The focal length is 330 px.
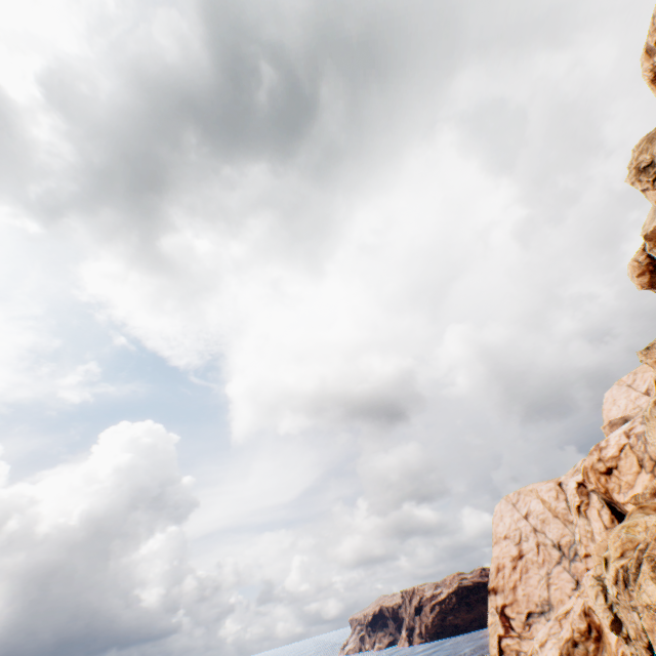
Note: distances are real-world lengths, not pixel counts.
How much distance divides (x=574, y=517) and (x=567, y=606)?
13.9 meters

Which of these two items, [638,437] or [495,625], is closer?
[638,437]

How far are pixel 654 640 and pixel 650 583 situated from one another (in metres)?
4.34

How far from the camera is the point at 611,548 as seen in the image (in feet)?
121

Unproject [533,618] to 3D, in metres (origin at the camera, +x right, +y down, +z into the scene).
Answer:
(41.94, 59.30, 66.94)

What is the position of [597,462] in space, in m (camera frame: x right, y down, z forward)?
(43.50, 21.79, 53.03)

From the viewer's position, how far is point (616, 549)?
3638 cm

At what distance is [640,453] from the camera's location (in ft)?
157

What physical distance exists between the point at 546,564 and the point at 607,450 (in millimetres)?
35269

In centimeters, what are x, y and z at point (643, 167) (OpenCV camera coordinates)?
(1899, -967, 1977)

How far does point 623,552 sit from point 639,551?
1575mm

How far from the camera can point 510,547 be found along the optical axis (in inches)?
3061

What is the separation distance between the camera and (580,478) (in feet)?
201

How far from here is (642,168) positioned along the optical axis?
19.8 m

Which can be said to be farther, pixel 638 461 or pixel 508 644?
pixel 508 644

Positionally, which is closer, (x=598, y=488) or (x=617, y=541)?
(x=617, y=541)

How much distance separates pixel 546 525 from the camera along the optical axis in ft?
239

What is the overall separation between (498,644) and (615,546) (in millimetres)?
45729

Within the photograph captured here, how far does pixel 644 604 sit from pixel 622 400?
54.3 meters

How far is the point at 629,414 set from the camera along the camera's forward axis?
67438 millimetres

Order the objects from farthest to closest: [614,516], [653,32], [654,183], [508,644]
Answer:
[508,644]
[614,516]
[654,183]
[653,32]

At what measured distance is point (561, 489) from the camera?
2820 inches

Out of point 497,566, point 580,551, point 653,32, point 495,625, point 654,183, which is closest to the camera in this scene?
point 653,32
